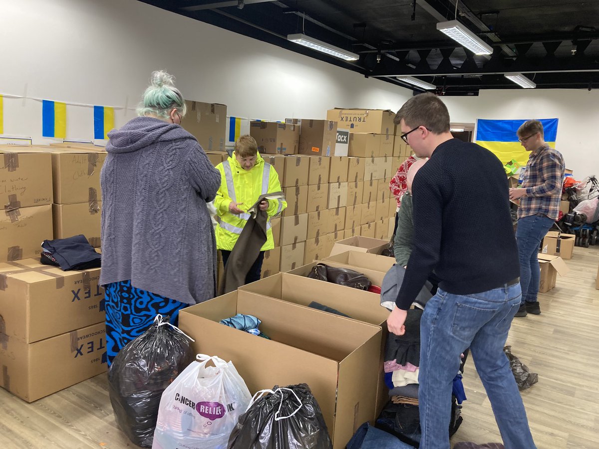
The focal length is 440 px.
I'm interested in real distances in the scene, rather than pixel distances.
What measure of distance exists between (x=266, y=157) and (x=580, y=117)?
7562mm

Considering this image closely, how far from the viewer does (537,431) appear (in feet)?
6.88

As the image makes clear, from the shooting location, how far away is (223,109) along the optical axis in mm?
4168

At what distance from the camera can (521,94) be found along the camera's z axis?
923 cm

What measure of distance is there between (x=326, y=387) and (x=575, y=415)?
1.58m

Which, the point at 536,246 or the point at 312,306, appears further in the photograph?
the point at 536,246

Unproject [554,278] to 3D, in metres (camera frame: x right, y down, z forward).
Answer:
(2.67, 0.57, 4.66)

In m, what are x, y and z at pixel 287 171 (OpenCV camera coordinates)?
(-0.12, -0.50, 4.25)

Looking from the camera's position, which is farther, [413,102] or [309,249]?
[309,249]

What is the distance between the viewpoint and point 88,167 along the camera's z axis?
8.36 feet

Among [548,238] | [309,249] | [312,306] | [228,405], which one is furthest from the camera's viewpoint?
[548,238]

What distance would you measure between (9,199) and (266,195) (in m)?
1.37

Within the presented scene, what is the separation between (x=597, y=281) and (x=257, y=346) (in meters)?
4.57

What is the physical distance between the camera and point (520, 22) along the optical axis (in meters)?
5.79

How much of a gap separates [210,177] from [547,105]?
9.25 metres

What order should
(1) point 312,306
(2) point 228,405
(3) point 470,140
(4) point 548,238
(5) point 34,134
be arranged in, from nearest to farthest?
(2) point 228,405, (1) point 312,306, (5) point 34,134, (4) point 548,238, (3) point 470,140

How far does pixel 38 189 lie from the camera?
236cm

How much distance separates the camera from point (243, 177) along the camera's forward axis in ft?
9.70

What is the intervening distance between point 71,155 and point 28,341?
1.01 meters

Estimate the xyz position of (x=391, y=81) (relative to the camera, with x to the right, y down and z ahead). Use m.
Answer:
(1.87, -2.91, 9.03)

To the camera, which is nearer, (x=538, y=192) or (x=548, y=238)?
(x=538, y=192)

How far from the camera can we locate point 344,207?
17.8 feet

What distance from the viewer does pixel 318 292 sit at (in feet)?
7.61
